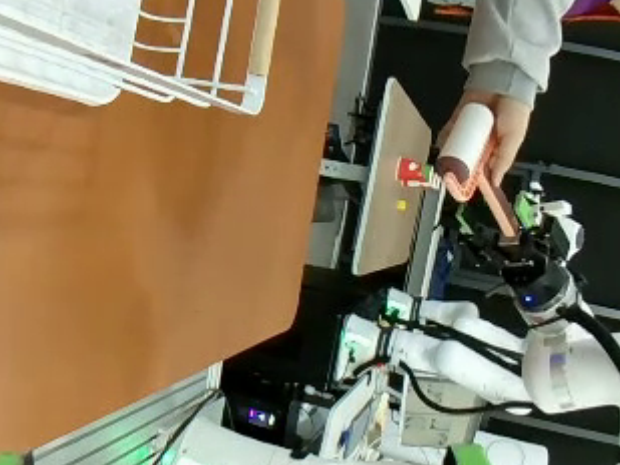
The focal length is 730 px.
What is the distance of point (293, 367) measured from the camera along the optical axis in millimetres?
2086

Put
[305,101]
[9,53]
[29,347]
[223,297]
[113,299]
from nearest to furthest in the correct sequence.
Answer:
1. [9,53]
2. [29,347]
3. [113,299]
4. [223,297]
5. [305,101]

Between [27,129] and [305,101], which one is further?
[305,101]

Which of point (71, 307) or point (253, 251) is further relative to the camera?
point (253, 251)

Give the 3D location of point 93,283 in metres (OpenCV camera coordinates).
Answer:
(-0.186, 0.044, 0.605)

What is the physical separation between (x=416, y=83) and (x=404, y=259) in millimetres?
1471

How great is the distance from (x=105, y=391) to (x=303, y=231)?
62.4 centimetres

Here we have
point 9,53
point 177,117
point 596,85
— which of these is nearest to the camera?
point 9,53

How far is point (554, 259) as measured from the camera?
90.4cm

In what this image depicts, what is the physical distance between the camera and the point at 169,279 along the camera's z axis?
753mm

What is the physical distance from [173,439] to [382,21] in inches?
132.00

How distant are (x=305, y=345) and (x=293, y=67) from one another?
1186mm

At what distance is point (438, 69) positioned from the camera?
3.925 meters

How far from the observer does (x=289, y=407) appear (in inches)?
97.62

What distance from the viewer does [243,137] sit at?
2.903 feet

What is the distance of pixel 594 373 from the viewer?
930 mm

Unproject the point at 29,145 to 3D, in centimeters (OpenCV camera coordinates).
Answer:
(-19.8, -6.4, 48.8)

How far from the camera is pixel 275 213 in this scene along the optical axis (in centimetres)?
107.2

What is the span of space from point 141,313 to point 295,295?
573 millimetres

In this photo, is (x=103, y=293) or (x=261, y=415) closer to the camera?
(x=103, y=293)

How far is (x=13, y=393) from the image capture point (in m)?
0.516

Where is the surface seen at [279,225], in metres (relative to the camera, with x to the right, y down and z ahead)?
(-0.045, -0.011, 1.098)

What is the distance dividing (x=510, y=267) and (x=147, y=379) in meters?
0.482
